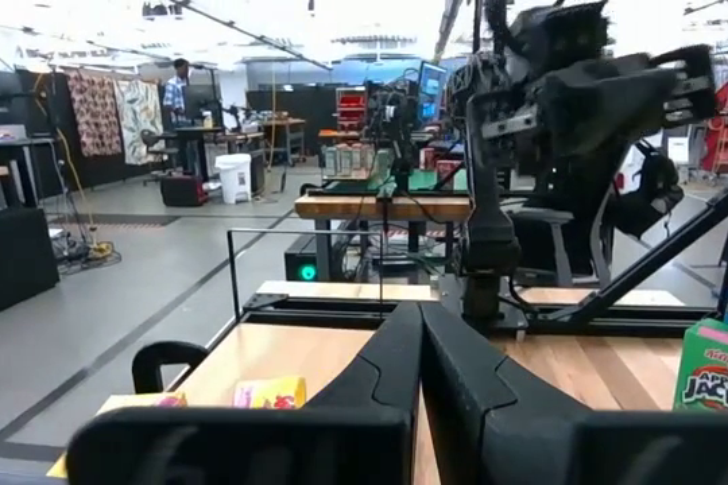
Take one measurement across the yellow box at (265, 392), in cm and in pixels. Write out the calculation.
Actual size: about 4.2 cm
Endpoints: (235, 392), (305, 392)
Size in the image = 305 - 235 = 70 px
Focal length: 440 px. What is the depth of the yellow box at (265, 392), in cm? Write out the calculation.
Distance = focal length * actual size / size in the image = 440 * 4.2 / 70 = 26.4 cm
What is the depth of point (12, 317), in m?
2.613
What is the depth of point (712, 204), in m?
0.594
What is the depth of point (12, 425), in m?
1.707
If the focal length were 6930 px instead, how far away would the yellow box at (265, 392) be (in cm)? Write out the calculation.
Distance = focal length * actual size / size in the image = 6930 * 4.2 / 70 = 415.8 cm
